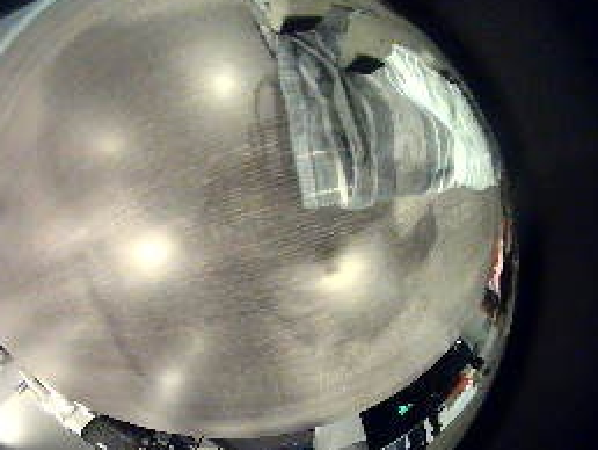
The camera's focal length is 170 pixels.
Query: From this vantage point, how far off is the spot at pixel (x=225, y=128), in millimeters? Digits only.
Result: 71
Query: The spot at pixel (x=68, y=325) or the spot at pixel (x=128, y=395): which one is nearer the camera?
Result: spot at pixel (x=68, y=325)
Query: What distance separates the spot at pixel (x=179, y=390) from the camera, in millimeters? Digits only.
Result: 84
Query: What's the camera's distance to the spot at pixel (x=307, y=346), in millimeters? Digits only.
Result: 108
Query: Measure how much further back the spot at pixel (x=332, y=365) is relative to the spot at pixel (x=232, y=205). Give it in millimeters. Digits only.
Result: 44
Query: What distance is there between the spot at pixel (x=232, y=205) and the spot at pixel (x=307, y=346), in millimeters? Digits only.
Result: 104
